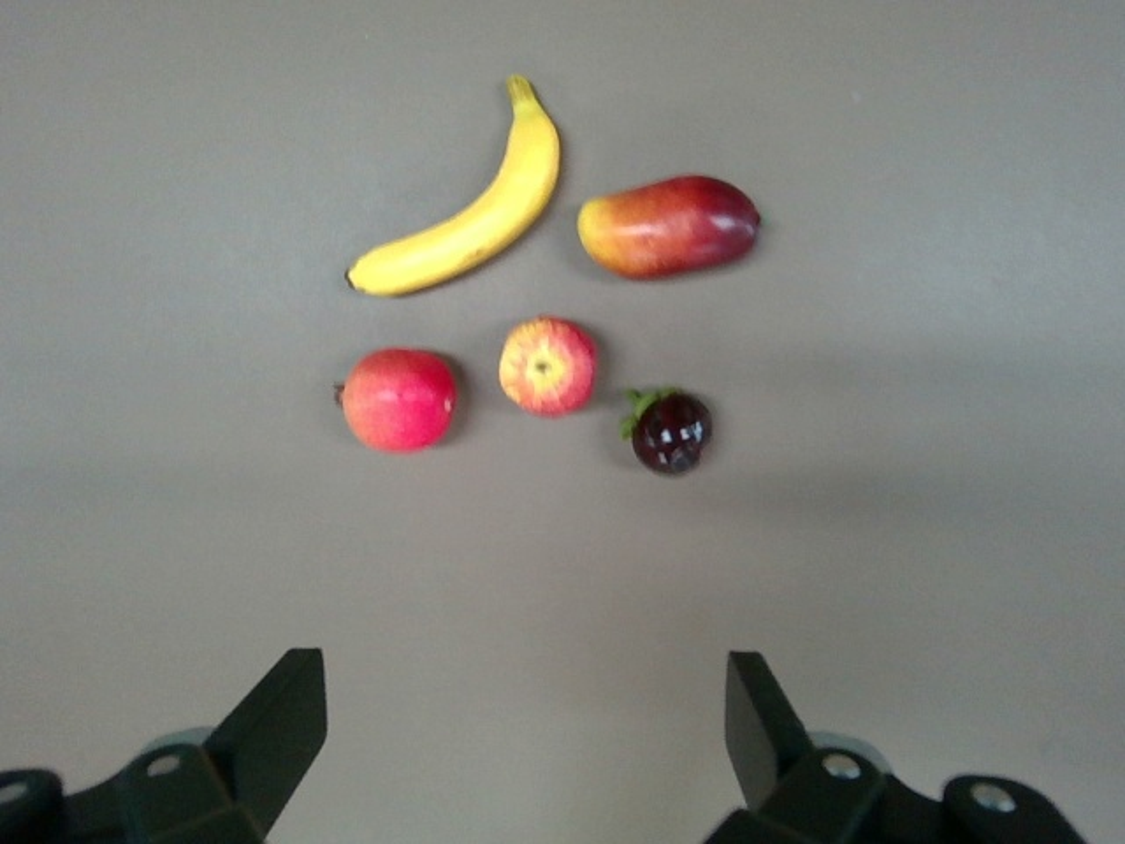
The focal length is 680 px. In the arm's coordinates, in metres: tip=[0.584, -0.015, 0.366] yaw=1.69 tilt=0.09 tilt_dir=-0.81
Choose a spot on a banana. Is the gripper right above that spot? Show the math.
Banana: pixel (494, 215)
Going straight down, the gripper lands at: (588, 442)
Error right in the picture: about -0.059 m
Error up in the picture: about 0.165 m
Picture right, in the arm's axes = (cos(yaw), sin(yaw)) = (cos(1.69), sin(1.69)) = (-0.119, 0.993)
Picture up, in the arm's axes = (-sin(yaw), cos(yaw)) = (-0.993, -0.119)
Move = error right * picture right + error up * picture up = -0.059 * (-0.119, 0.993) + 0.165 * (-0.993, -0.119) = (-0.157, -0.078) m
Target = tip + move = (0.584, -0.015) + (-0.157, -0.078) = (0.427, -0.093) m
Distance to move = sqrt((-0.157)^2 + (-0.078)^2) = 0.175 m
Lined up (within 0.02 m)? 0.175 >= 0.02, so no
